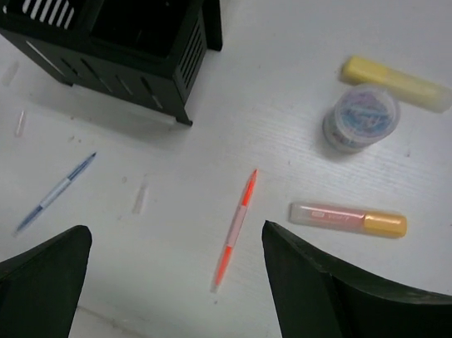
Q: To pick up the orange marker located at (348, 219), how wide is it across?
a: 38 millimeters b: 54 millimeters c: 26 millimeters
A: c
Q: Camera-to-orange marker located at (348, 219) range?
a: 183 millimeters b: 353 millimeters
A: b
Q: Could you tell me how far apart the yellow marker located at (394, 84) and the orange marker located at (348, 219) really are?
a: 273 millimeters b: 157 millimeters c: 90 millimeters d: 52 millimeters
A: b
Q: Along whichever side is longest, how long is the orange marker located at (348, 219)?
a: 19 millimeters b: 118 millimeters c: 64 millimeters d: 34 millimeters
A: b
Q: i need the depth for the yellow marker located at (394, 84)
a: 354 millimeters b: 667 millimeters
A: a
